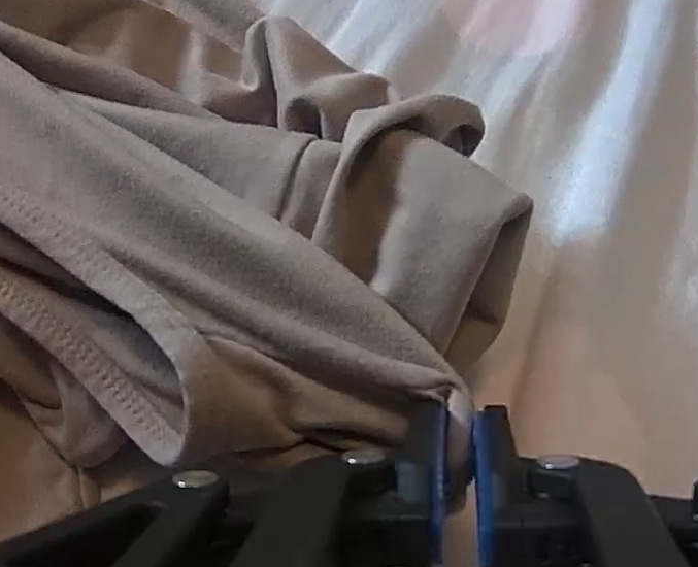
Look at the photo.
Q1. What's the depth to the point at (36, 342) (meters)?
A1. approximately 0.156 m

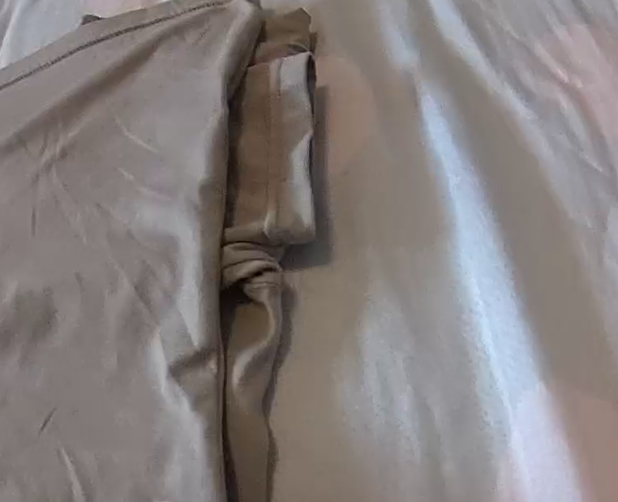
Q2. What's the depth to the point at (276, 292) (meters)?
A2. approximately 0.190 m

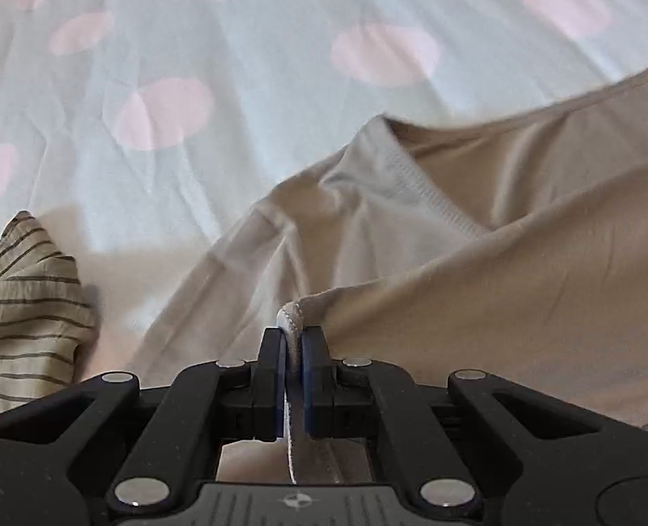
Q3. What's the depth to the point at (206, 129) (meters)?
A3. approximately 0.299 m

